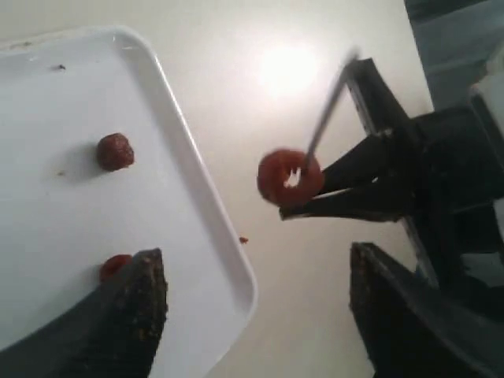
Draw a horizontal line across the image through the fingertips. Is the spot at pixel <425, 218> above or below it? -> above
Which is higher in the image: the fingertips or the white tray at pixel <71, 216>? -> the white tray at pixel <71, 216>
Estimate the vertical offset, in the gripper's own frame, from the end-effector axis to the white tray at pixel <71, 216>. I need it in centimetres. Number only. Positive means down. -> 4.0
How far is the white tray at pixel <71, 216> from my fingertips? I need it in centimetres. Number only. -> 16.7
